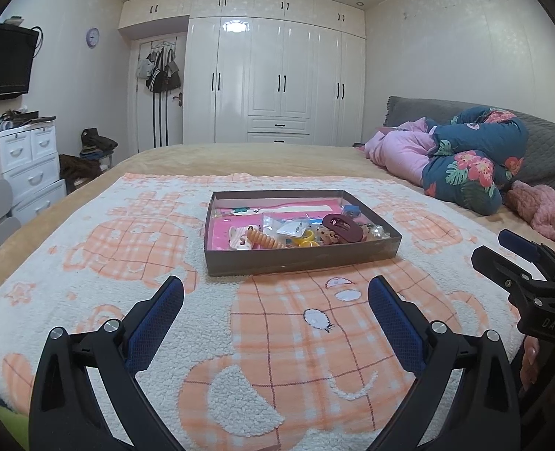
Input: How far does the point at (100, 179) lie from the point of view of this shot (cm)? Leave out the unit.
Output: 63.9
Input: Depth estimate for the point at (276, 29), please. (in cm) Leave out the unit.
Output: 201.2
Input: Looking at this photo, what's the depth of the point at (227, 228) (cm)? Leave out the unit.
Output: 39.7
Input: camera-to-point at (339, 100) minus camera-to-point at (174, 181) (cm)? Leave out the unit.
Output: 193.8
Input: What's the camera depth reading for the point at (454, 236) (cm)? Leave out the unit.
Output: 39.8
Input: From where this photo was taken, how far away is the point at (214, 136) (cm)? Leave out the unit.
Output: 250.3
